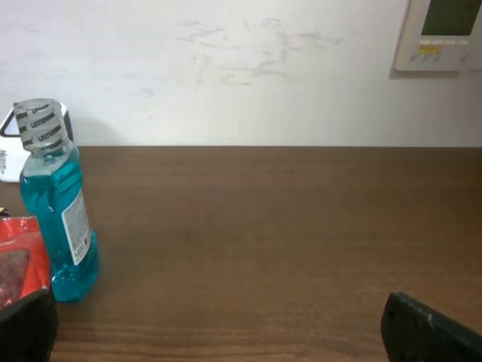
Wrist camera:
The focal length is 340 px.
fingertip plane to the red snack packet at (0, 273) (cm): 15.6
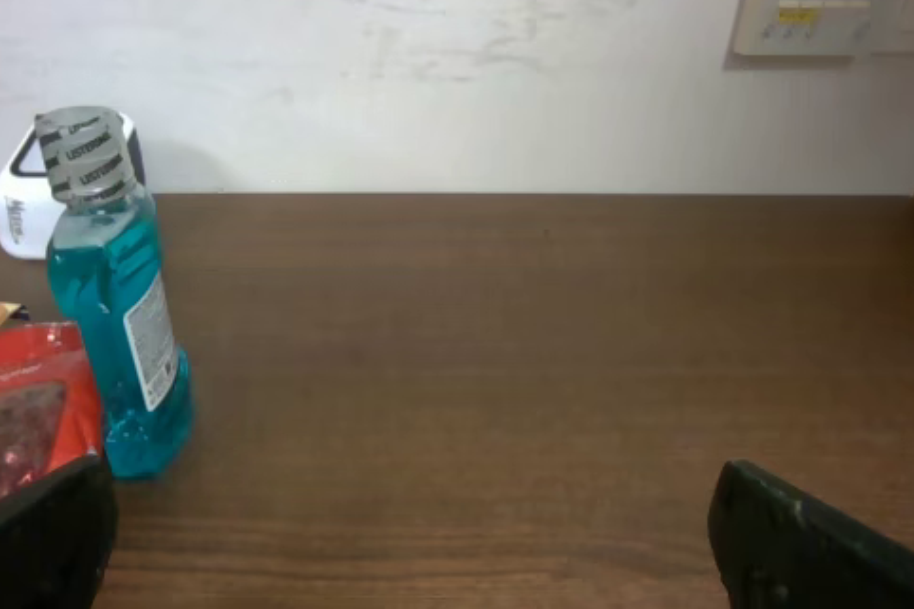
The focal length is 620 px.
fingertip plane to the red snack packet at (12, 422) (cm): 15.8
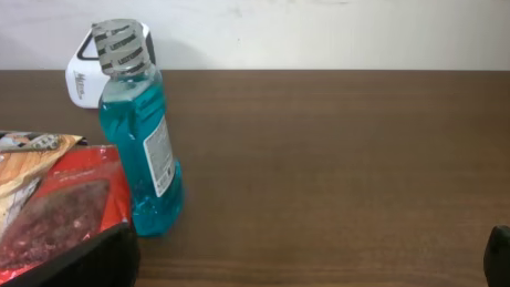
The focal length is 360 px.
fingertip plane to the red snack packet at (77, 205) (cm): 15.7
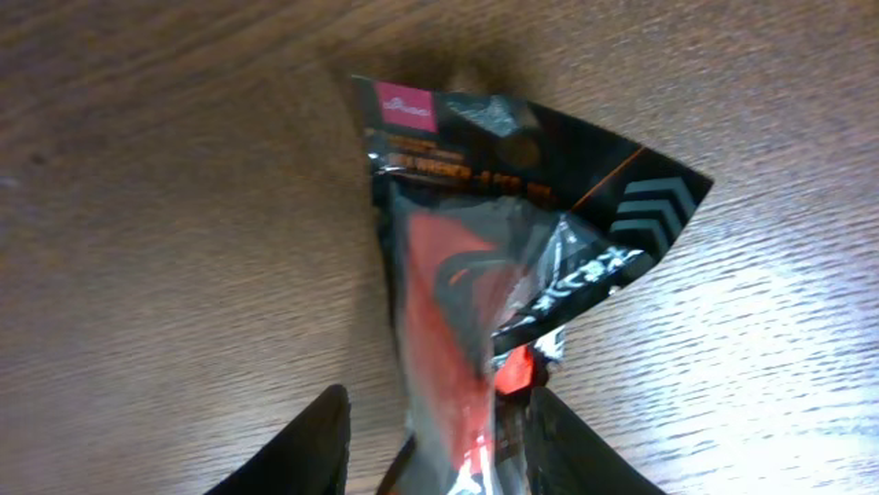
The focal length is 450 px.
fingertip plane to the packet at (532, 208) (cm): 3.1
